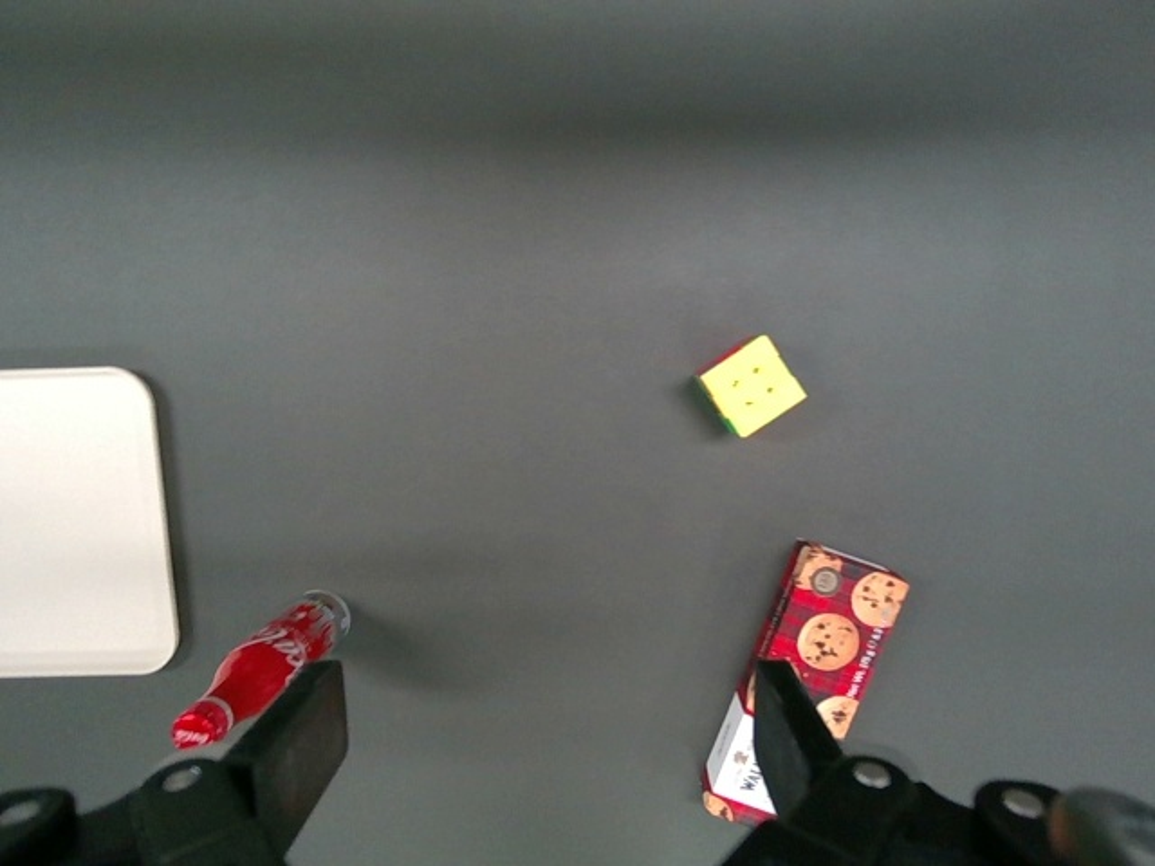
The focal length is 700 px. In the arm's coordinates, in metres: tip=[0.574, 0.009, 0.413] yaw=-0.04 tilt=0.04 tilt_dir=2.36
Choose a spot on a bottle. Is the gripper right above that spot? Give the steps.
Bottle: pixel (302, 635)
Going straight down, the gripper lands at: (590, 443)
Error right in the picture ≈ -0.223 m
Error up in the picture ≈ -0.138 m
Picture right, in the arm's axes = (cos(yaw), sin(yaw)) = (cos(-0.04), sin(-0.04)) = (0.999, -0.040)
Picture up, in the arm's axes = (-sin(yaw), cos(yaw)) = (0.040, 0.999)
Move = error right × picture right + error up × picture up = -0.223 × (0.999, -0.040) + (-0.138) × (0.040, 0.999) = (-0.228, -0.129) m
New position = tip + move = (0.574, 0.009) + (-0.228, -0.129) = (0.346, -0.120) m
Length of the move = √((-0.228)² + (-0.129)²) = 0.262 m
Lined up (within 0.02 m)? 0.262 ≥ 0.02, so no
